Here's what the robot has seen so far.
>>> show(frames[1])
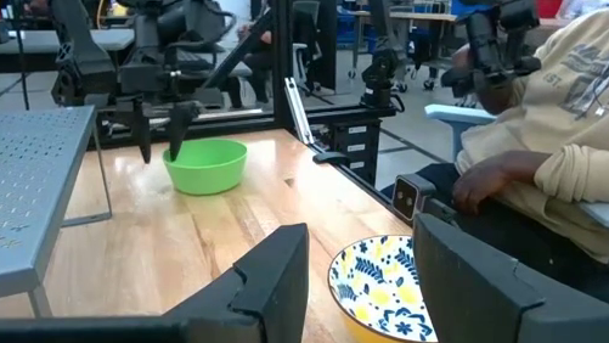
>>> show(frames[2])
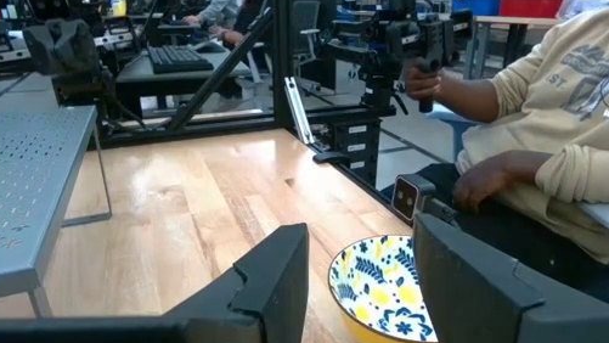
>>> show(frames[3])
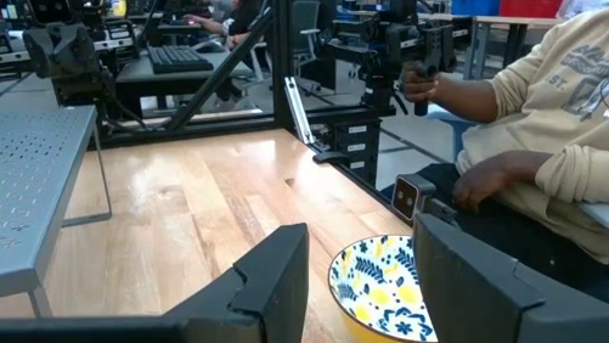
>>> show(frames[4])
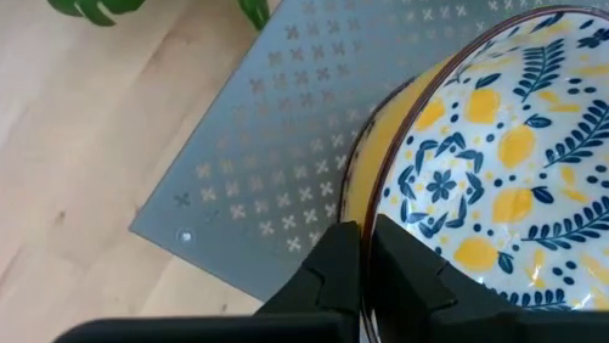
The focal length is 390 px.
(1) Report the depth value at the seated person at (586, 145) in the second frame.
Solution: 53.8cm
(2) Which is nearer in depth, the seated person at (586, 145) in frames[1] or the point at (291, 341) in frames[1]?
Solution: the point at (291, 341) in frames[1]
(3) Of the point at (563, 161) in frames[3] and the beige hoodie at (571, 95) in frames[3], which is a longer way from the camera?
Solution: the beige hoodie at (571, 95) in frames[3]
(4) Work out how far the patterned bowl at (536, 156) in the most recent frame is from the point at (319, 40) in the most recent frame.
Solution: 11.8cm
